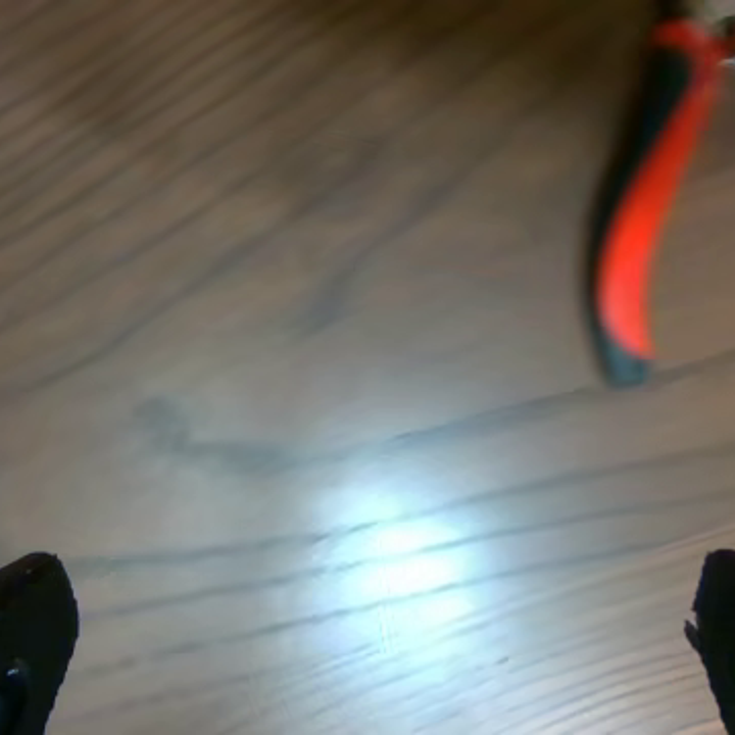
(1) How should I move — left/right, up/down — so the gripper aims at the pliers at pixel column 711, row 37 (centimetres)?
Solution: 7.1 centimeters to the right; 7.6 centimeters up
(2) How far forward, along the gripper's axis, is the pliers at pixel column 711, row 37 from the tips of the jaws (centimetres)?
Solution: 8.3 centimeters
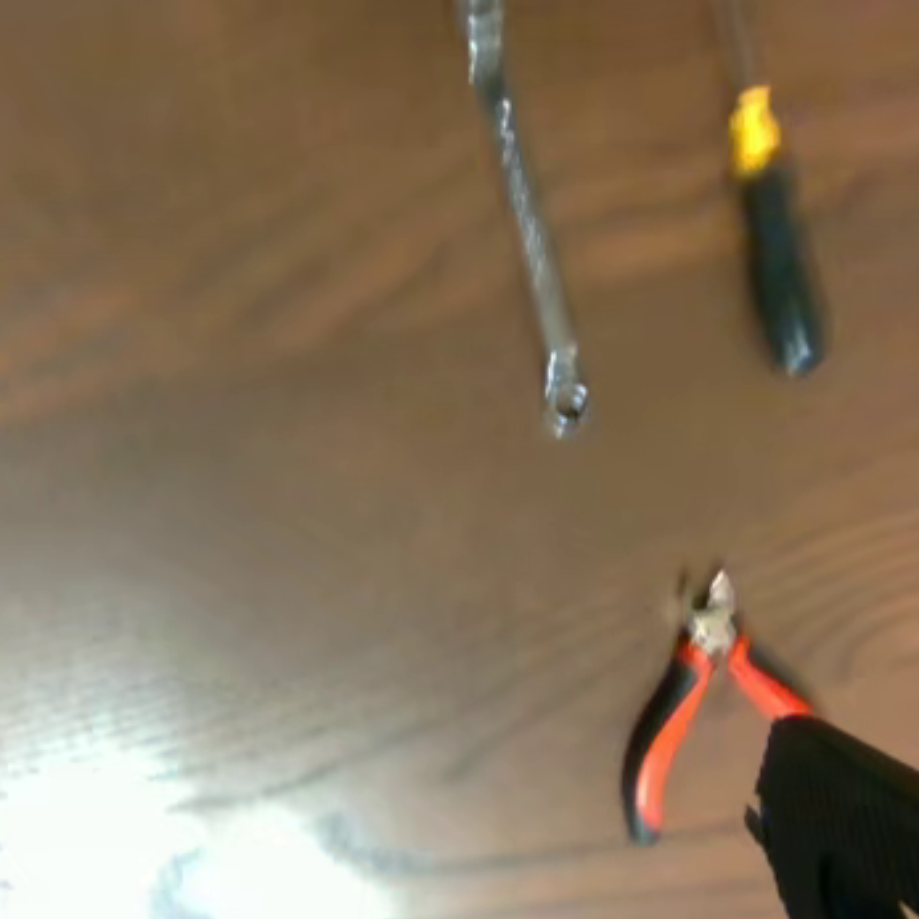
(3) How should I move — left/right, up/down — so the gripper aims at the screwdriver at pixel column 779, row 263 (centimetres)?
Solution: 15.8 centimeters to the right; 1.2 centimeters up
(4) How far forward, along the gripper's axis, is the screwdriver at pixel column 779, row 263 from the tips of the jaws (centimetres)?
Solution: 24.2 centimeters
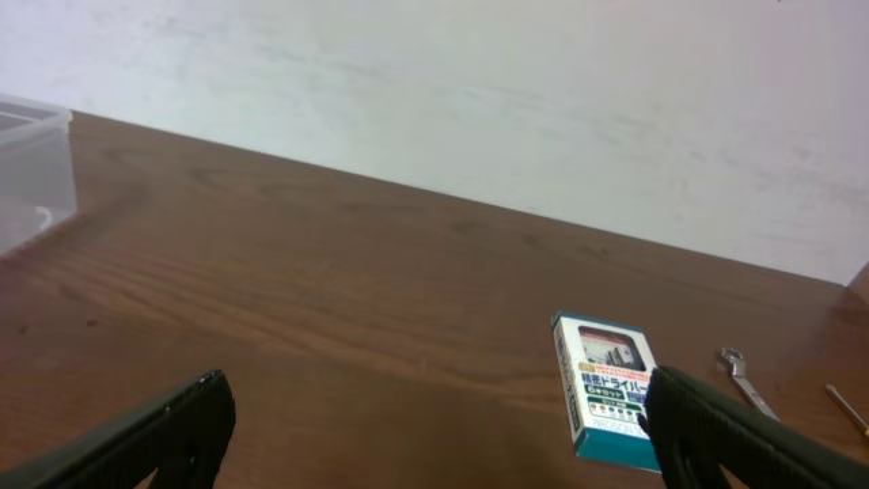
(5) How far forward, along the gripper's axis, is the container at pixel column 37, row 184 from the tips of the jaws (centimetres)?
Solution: 27.2 centimeters
